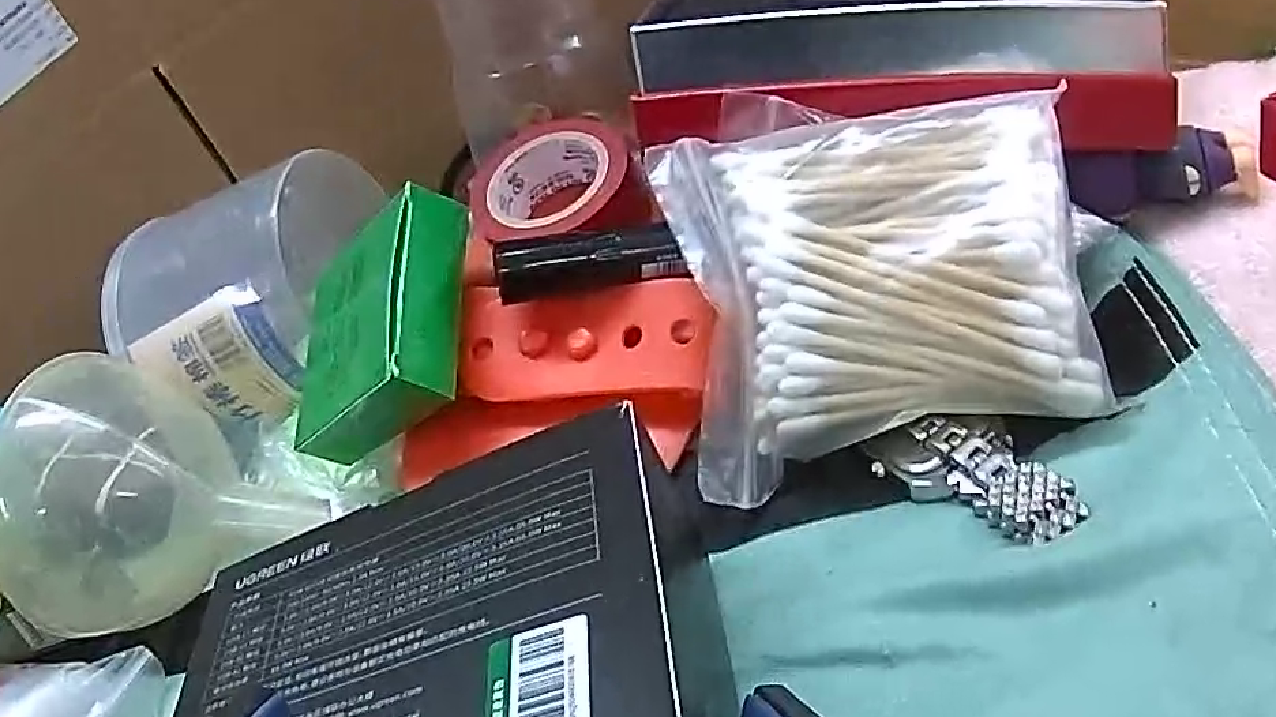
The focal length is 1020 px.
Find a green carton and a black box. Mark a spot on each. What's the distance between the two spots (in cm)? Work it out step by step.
Green carton: at (389, 300), depth ≈ 25.4 cm
Black box: at (502, 669), depth ≈ 13.6 cm
Difference in the image plane ≈ 7.6 cm
Depth difference = 25.4 - 13.6 = 11.8 cm
Distance = √(difference in the image plane² + depth difference²) = √(7.6² + 11.8²) = 14.0 cm
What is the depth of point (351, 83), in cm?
34.3
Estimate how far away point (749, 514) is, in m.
0.219
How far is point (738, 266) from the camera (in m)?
0.216
